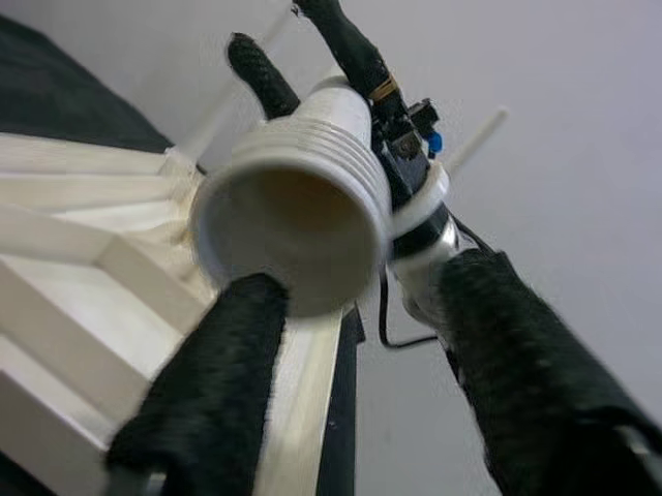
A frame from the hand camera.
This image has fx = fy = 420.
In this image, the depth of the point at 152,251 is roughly 14 in.
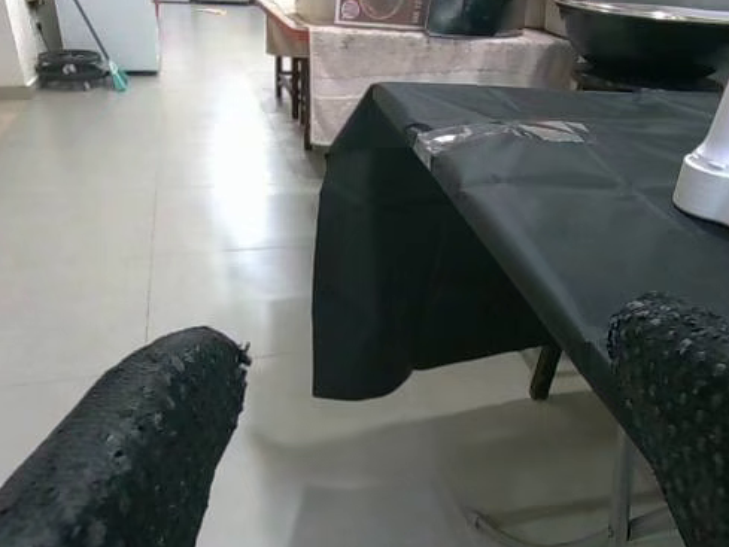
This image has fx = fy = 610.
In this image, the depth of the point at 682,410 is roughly 3 in.
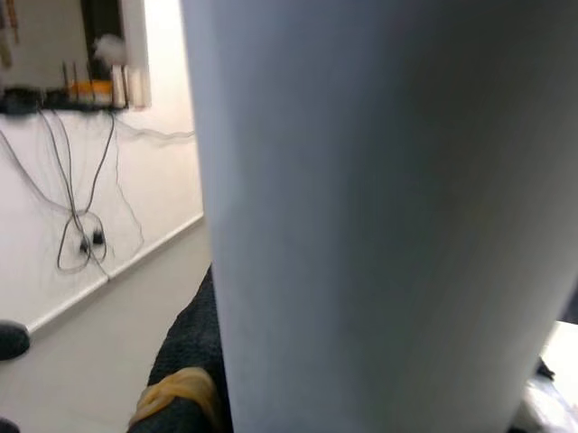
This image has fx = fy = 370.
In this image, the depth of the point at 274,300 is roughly 2 in.
